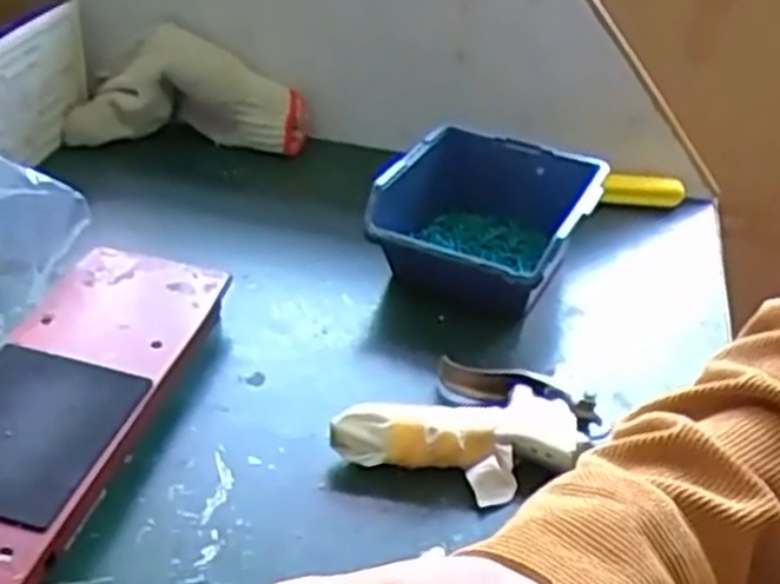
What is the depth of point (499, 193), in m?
0.527
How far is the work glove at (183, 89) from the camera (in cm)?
68.7
